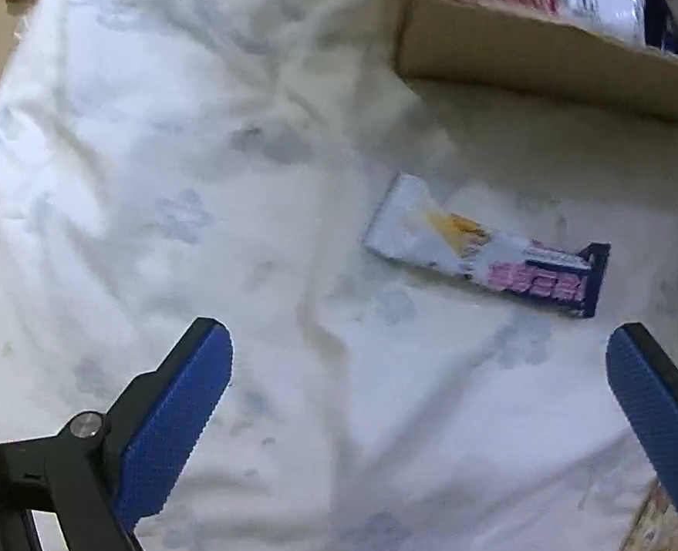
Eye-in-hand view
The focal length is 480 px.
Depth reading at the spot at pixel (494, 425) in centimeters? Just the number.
15.9

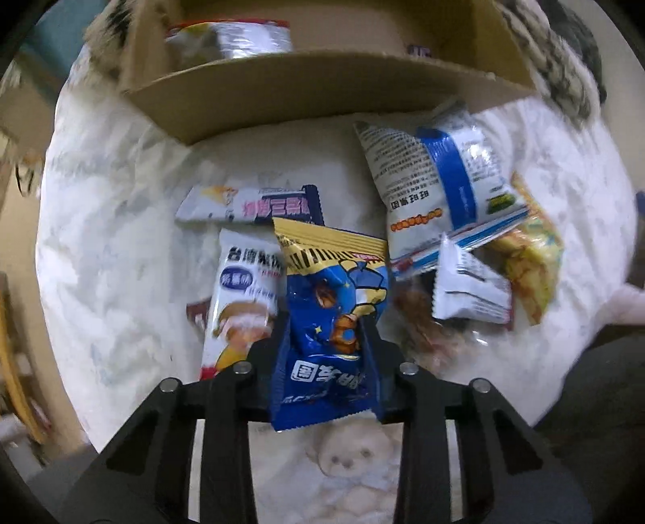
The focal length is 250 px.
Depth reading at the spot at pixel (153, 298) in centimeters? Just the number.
13.1

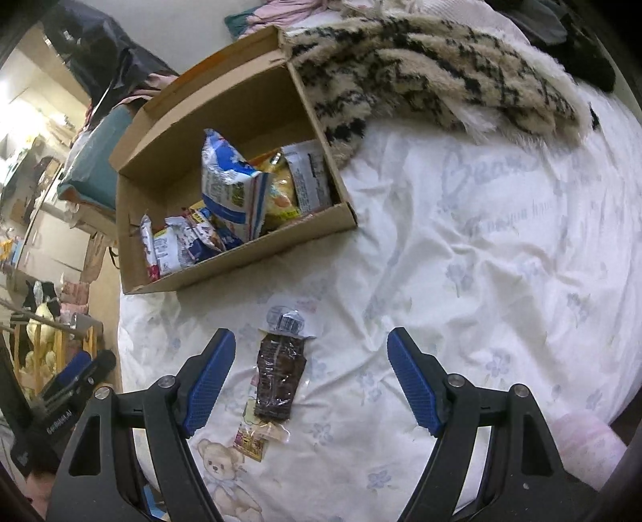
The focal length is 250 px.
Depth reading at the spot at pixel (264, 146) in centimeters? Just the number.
30.7

